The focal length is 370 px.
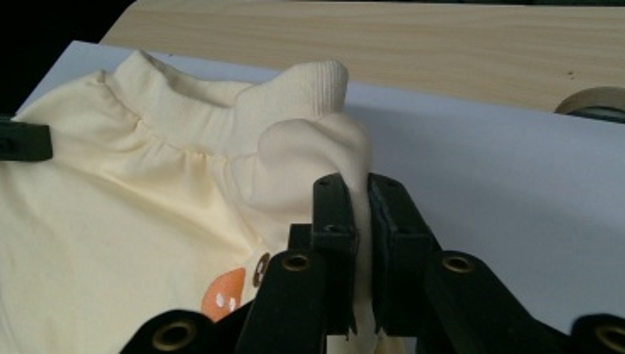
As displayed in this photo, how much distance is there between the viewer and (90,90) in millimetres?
232

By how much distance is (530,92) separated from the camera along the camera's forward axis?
0.218m

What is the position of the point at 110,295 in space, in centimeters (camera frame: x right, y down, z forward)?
(-11.1, 6.5, 20.4)

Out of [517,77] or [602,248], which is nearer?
[602,248]

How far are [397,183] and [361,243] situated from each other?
0.022 m

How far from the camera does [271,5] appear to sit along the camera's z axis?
0.356 meters

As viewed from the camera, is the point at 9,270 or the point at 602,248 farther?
the point at 9,270

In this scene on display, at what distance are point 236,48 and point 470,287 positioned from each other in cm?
33.1

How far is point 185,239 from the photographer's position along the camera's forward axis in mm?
200

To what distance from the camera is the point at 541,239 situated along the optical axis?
16.1 cm

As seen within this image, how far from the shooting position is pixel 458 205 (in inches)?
7.19

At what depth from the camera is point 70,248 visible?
0.724 ft

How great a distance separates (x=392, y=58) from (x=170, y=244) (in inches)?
7.77

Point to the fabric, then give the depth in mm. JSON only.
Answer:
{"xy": [315, 134], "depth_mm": 113}

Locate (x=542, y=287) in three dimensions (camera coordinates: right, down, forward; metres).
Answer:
(0.098, 0.047, 0.154)

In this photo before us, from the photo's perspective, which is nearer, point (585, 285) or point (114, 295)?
point (585, 285)

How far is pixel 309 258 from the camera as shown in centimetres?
7.3

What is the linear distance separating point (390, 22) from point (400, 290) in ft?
0.848
